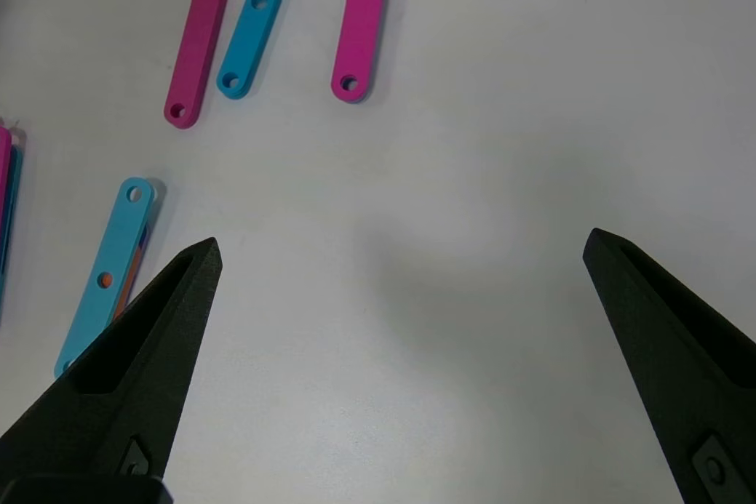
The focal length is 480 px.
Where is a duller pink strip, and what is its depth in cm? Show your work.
Pixel: (358, 44)
Opposite edges: (338, 46), (376, 53)
Apparent size = sqrt((376 - 338)**2 + (53 - 46)**2) = 39 px
Physical size ~ 2.1 cm
Distance = focal length * physical size / apparent size = 480 * 2.1 / 39 = 25.8 cm
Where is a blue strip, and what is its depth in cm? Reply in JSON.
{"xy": [128, 219], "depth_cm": 26.0}
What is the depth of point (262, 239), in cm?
25.9
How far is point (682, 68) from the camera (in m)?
0.241
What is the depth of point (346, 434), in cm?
23.7
